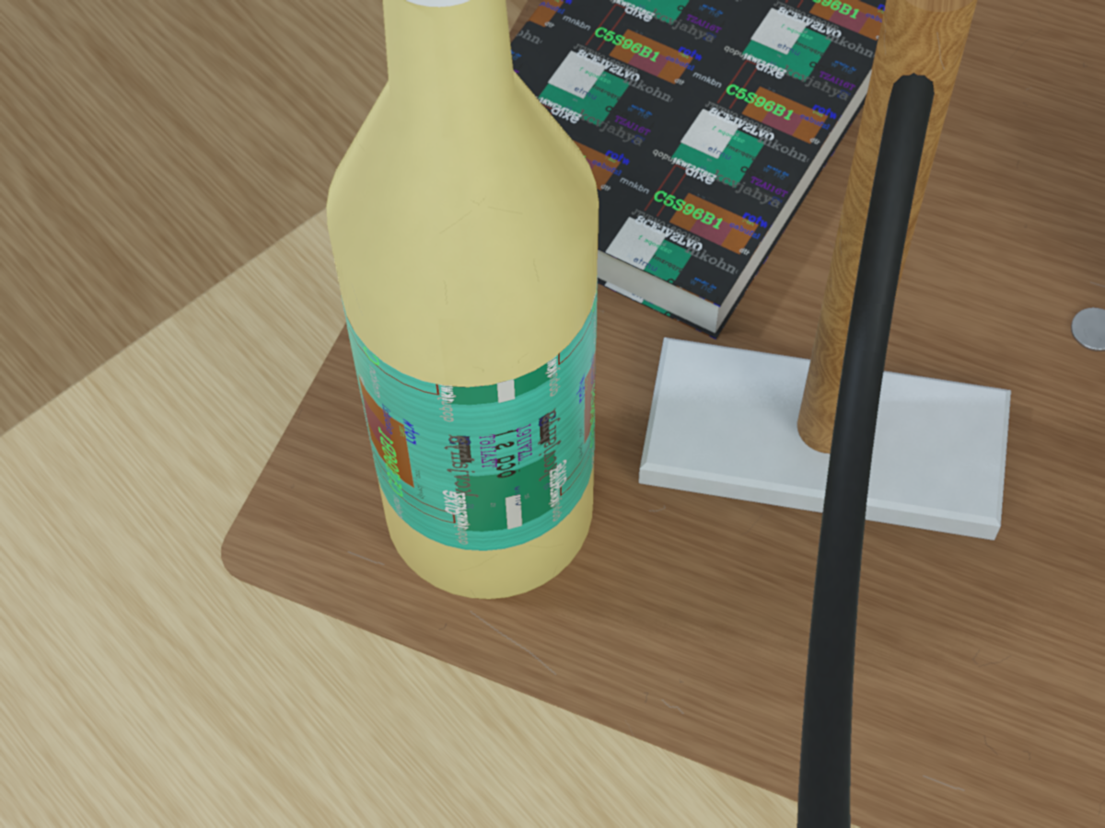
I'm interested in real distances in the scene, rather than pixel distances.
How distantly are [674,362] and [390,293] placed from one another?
0.211 meters

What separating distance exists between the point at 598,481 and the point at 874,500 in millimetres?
101

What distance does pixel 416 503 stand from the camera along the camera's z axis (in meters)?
0.613

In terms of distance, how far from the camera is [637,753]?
637 millimetres

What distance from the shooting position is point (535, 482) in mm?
597

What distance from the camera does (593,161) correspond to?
73.0cm

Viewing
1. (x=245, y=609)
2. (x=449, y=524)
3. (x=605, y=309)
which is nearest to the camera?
(x=449, y=524)

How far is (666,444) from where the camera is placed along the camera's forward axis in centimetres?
67.8

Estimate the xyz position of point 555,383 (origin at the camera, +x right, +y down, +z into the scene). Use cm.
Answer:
(0.1, -0.9, 55.2)

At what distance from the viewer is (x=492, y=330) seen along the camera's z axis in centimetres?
51.0

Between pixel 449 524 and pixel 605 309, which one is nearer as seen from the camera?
pixel 449 524

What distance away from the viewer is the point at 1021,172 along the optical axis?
75.5cm

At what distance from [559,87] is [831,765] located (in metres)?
0.392

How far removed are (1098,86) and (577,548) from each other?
0.999 feet

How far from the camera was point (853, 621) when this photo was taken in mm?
477

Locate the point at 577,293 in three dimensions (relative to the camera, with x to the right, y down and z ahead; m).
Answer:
(0.007, -0.034, 0.525)

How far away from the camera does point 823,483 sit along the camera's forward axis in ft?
2.196

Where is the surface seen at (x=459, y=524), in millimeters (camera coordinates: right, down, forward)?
(-30, 36, 614)

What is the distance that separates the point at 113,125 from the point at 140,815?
3.806ft

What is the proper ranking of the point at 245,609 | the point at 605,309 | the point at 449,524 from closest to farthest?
the point at 449,524 < the point at 245,609 < the point at 605,309

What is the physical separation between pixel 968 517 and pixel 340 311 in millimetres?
251

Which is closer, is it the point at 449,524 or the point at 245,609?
the point at 449,524
